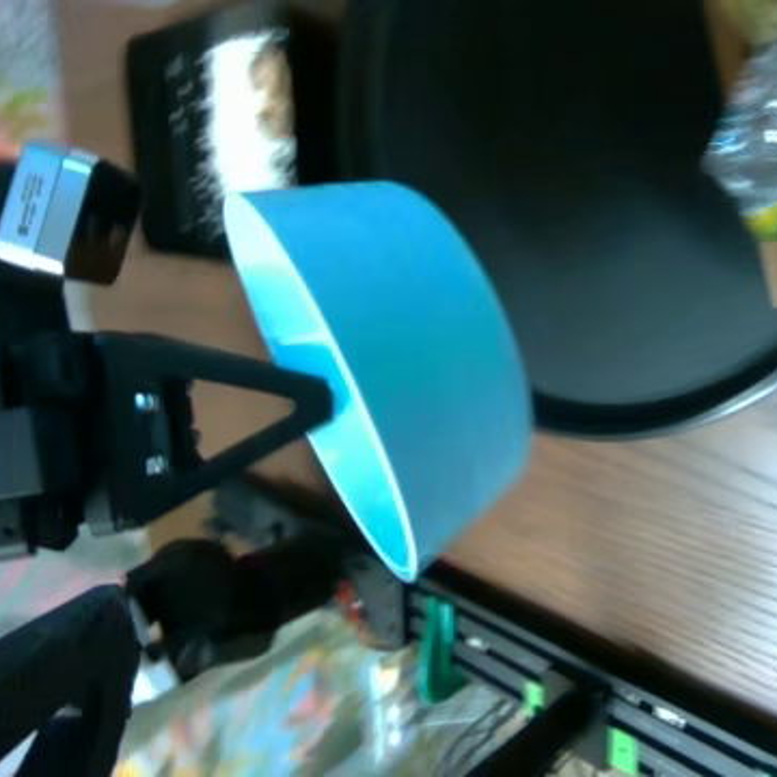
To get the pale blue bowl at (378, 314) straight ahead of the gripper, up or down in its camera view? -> up
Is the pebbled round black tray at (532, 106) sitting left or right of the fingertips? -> right
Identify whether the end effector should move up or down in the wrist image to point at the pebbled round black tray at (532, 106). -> up
